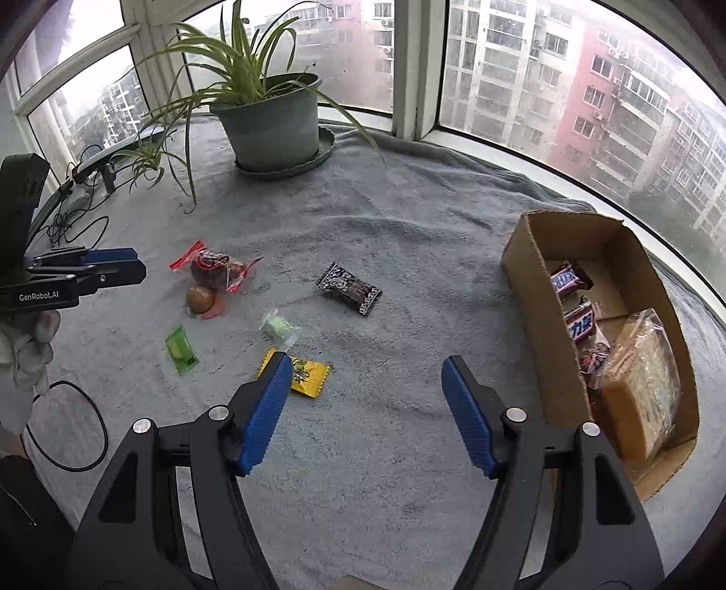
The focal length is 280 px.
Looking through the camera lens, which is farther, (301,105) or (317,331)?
(301,105)

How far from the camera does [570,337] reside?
140 millimetres

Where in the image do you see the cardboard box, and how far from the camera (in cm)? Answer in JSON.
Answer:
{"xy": [545, 291], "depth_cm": 17.2}

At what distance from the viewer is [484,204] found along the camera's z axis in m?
0.301

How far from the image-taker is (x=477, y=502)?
13.9 cm

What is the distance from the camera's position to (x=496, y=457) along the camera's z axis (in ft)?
0.195

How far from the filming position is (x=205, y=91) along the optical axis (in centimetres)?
24.3

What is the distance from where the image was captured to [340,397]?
18.8 cm

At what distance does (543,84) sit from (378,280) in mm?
338

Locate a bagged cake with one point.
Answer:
(642, 381)

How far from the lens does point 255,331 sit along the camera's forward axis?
0.218m

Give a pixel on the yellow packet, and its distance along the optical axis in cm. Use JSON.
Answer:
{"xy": [304, 375], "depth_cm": 19.3}

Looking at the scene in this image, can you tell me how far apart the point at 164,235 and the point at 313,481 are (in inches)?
12.96

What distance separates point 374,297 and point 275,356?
0.442ft

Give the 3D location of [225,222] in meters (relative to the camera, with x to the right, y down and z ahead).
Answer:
(-0.163, -0.076, 0.294)

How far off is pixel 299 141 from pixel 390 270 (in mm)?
210

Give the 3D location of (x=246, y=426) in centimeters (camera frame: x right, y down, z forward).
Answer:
(-3.4, 4.0, 6.8)

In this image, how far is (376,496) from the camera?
14.7 cm

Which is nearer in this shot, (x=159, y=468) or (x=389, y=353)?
(x=159, y=468)

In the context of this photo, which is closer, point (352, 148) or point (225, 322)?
point (225, 322)
